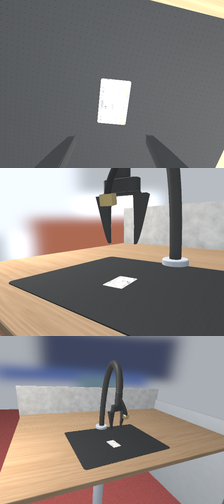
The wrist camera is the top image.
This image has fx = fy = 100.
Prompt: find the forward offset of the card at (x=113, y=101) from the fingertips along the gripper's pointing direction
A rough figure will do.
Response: 10 cm

